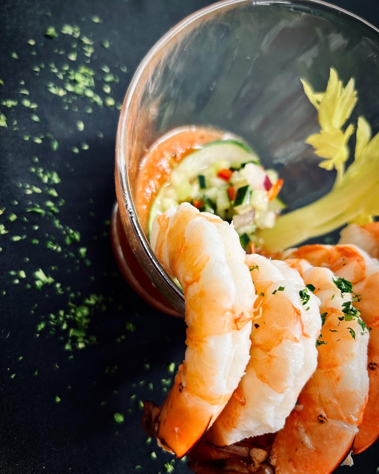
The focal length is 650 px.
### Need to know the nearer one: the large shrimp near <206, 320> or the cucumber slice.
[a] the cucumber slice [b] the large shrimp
b

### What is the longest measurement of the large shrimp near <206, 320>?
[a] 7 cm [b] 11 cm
a

